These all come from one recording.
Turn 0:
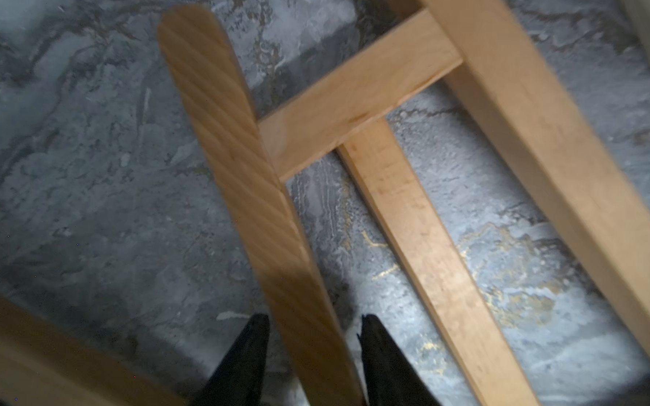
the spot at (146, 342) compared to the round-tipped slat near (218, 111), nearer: the round-tipped slat near (218, 111)
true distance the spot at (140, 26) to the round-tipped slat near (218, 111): 2.6 inches
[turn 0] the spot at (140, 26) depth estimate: 3.8 inches
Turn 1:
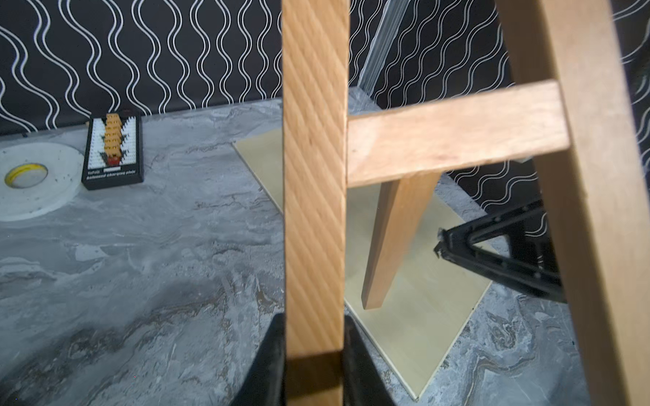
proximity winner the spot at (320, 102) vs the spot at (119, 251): the spot at (320, 102)
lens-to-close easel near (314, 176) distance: 2.5 inches
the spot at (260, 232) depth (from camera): 14.4 inches
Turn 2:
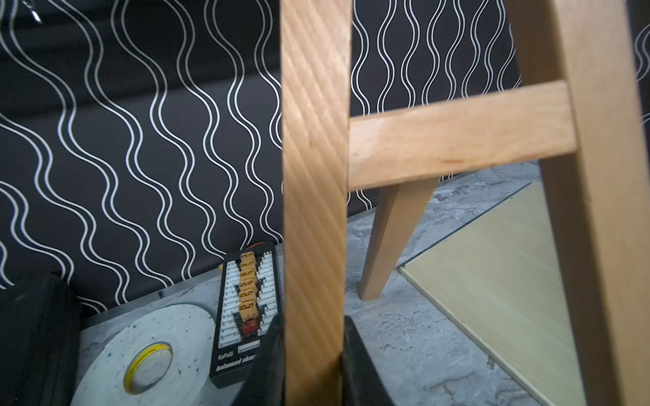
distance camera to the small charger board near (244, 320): 9.6 inches
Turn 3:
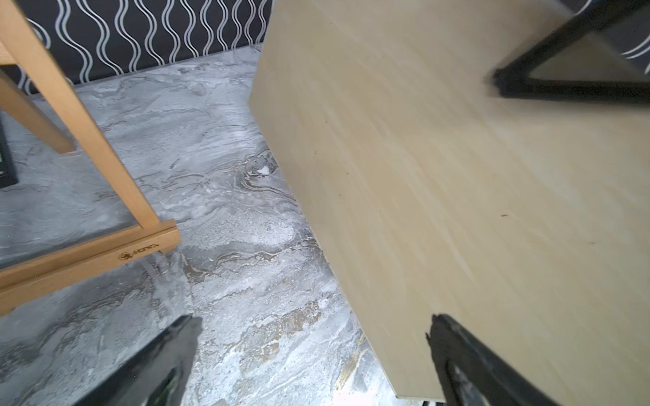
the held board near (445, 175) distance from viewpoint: 7.6 inches
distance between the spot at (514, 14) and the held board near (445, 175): 3.9 inches
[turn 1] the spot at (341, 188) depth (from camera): 2.6 inches
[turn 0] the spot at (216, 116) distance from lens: 2.9 inches
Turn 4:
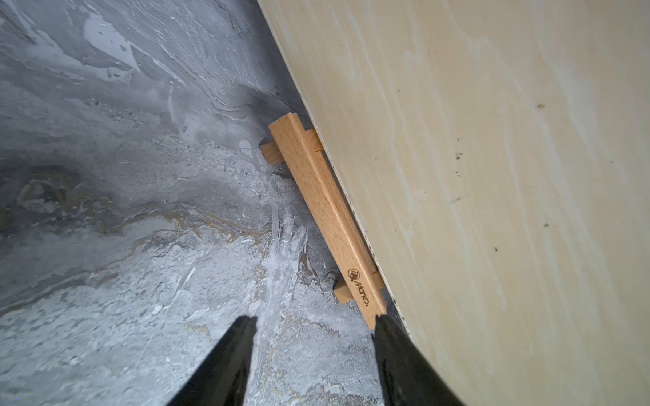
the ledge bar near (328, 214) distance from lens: 8.0 inches
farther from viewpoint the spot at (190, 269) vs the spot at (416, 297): the spot at (416, 297)
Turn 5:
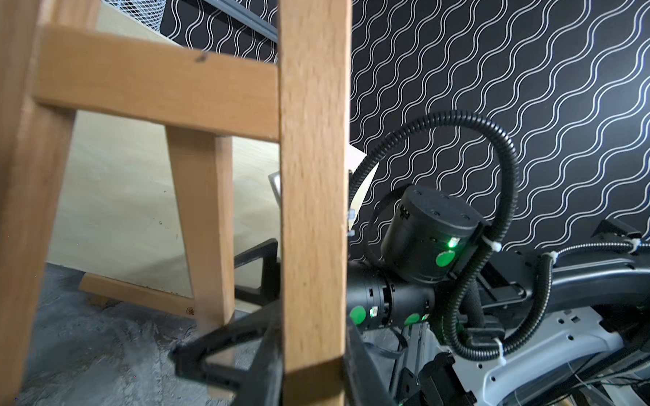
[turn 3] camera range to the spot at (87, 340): 10.1 inches
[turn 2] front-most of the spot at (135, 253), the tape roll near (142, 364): the tape roll near (142, 364)
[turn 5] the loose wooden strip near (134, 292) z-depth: 12.8 inches
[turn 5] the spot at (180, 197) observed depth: 4.2 inches
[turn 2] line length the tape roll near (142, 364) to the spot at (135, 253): 4.9 inches
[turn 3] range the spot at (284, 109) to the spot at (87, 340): 13.4 inches
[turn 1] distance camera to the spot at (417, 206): 5.4 inches
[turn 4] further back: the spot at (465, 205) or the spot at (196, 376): the spot at (465, 205)
